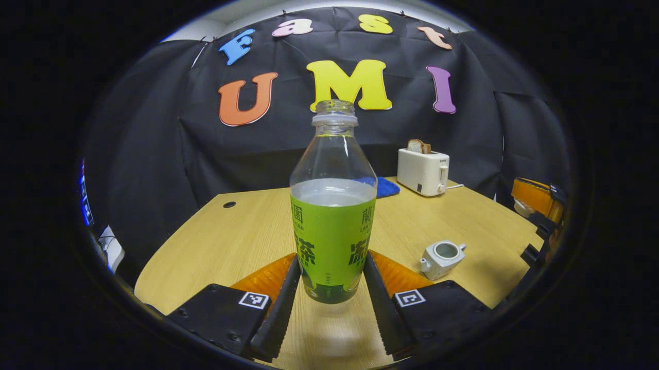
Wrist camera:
Q: Can I get the width of the bottle? Report lengths in m. Answer in a sentence.
A: It's about 0.051 meters across.
Q: For my depth test, please say which of the green label and the blue cloth is the farther object. Answer in a sentence.
A: That would be the blue cloth.
